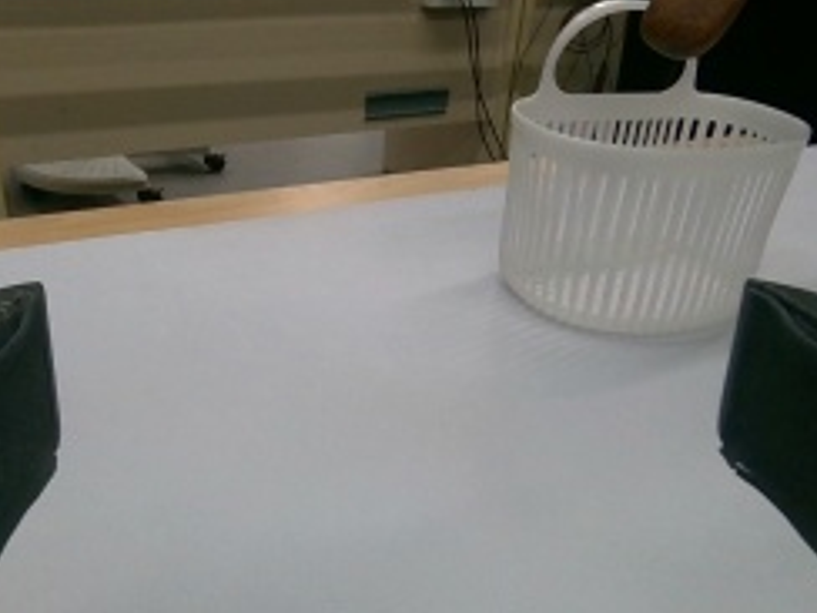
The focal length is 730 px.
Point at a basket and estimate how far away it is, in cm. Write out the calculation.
Location: (651, 175)
Opposite edges: (513, 125), (768, 227)
Apparent size = sqrt((768 - 513)^2 + (227 - 125)^2) = 275 px
True size: about 12.3 cm
Depth = focal length * true size / apparent size = 730 * 12.3 / 275 = 32.7 cm
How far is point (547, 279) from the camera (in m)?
0.347
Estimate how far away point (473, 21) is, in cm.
159.7
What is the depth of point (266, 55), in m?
1.478
